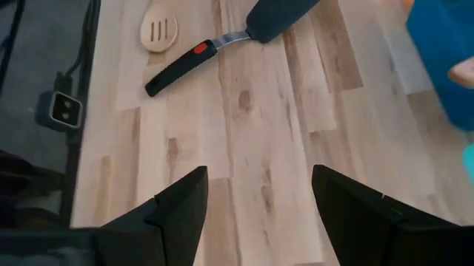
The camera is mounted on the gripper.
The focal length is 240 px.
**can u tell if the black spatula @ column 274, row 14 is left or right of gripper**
right

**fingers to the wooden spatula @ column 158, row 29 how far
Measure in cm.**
37.8 cm

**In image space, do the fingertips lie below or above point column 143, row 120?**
below

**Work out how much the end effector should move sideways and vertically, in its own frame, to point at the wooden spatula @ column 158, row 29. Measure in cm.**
15.3 cm left, then 7.7 cm up

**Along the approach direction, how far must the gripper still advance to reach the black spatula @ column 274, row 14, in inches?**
11.0 in

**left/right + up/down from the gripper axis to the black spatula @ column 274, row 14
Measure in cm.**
3.3 cm right, then 9.4 cm up

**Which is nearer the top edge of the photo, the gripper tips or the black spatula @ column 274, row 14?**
the black spatula @ column 274, row 14

